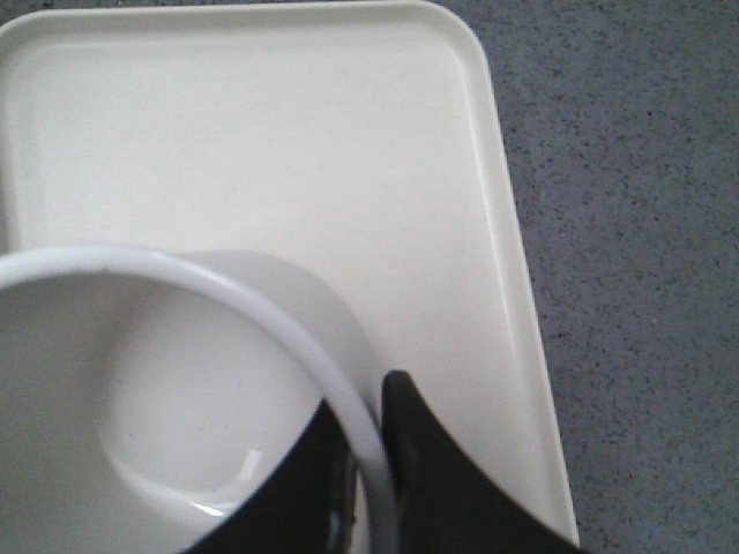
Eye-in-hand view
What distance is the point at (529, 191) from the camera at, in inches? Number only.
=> 11.0
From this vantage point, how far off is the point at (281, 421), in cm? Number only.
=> 17.1
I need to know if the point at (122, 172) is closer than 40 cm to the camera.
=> yes
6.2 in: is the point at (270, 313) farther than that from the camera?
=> no
